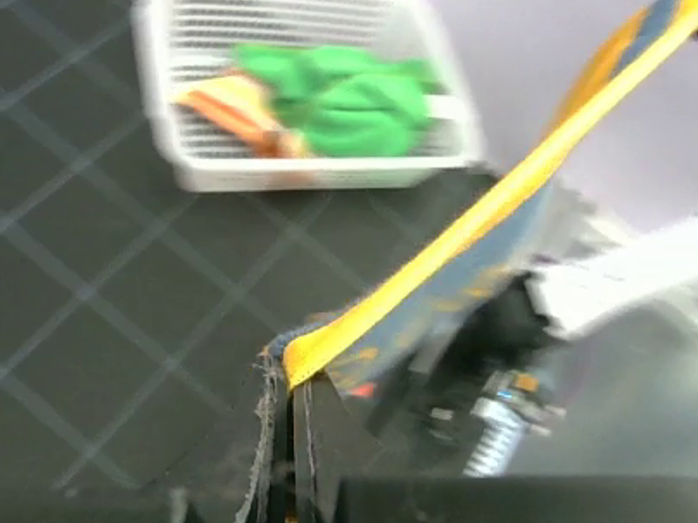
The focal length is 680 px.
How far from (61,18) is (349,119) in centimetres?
36.8

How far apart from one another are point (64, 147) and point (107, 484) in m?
0.358

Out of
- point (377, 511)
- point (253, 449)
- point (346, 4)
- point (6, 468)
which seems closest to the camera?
point (377, 511)

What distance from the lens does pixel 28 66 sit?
74.2 cm

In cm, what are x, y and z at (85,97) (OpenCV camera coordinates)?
(-29.6, -18.4, 74.9)

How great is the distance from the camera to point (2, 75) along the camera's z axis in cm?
72.6

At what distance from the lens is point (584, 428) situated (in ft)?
2.515

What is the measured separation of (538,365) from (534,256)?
5.89 inches

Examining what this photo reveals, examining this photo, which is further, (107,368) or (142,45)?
(142,45)

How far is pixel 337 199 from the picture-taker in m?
0.804

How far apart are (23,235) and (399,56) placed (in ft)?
1.650

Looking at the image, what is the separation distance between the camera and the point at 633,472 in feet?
2.500

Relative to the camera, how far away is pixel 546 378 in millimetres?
780

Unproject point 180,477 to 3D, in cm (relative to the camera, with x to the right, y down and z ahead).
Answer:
(-2.1, 2.7, 8.2)

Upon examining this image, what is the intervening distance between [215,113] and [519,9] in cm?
36.9

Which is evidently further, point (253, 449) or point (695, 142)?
point (695, 142)

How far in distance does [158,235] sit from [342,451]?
0.645m

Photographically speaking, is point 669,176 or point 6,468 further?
point 669,176

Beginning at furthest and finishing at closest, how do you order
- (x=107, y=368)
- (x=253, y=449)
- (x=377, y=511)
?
(x=107, y=368) > (x=253, y=449) > (x=377, y=511)

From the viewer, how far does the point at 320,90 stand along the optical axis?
0.753 metres

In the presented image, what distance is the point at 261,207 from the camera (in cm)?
76.3

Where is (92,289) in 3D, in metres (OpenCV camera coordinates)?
(-0.252, 0.027, 0.650)

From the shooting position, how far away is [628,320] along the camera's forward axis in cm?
86.4
